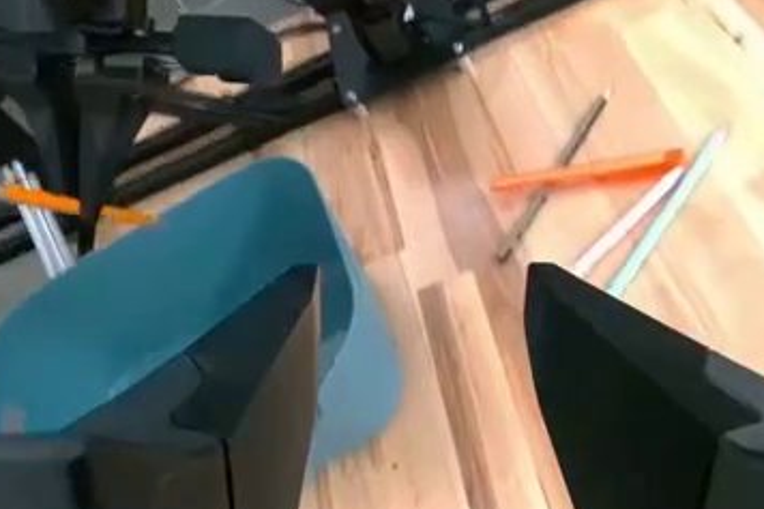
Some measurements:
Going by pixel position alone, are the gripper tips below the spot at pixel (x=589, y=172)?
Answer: Yes.
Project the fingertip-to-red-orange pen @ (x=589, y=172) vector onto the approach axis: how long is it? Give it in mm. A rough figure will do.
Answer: Around 385 mm forward.
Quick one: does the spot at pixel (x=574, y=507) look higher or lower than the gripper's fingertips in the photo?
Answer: In the photo, the spot at pixel (x=574, y=507) appears lower than the gripper's fingertips.
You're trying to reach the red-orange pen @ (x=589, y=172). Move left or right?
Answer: My answer: right.
